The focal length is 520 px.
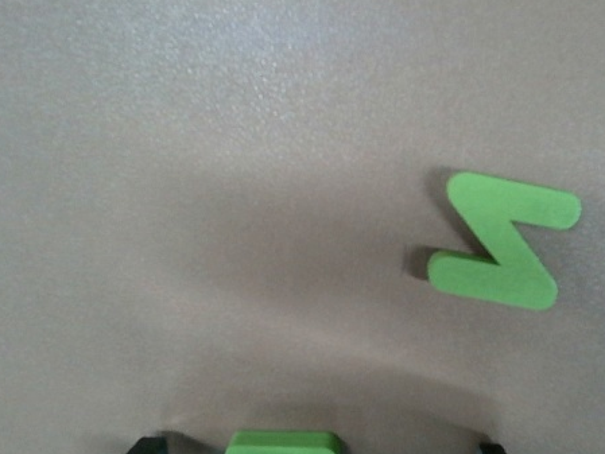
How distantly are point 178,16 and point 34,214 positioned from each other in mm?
63

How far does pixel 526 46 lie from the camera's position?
0.122 m

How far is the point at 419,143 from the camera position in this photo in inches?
5.06

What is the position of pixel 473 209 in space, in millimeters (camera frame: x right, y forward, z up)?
(41, 122, 4)

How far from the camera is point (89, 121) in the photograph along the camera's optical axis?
13.9 centimetres

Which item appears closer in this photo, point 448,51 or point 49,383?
point 448,51

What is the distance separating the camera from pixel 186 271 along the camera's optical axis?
5.55 inches

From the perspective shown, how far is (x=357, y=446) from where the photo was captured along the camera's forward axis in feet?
0.465

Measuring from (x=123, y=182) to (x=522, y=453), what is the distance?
0.426ft

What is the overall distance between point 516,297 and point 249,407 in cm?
7.8

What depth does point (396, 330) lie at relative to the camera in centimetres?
13.6

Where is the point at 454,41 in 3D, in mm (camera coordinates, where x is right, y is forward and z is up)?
(36, 124, 44)

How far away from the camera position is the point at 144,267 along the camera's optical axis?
0.142 m

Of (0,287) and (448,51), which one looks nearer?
(448,51)

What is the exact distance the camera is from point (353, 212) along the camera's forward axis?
133mm

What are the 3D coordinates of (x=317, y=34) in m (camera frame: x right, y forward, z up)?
(0.004, 0.128, 0.046)

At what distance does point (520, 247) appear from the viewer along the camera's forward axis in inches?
4.79

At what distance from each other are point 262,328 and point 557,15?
0.106 meters

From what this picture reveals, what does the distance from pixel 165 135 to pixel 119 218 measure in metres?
0.025

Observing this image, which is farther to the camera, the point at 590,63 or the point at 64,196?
the point at 64,196

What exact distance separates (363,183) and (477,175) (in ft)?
0.092
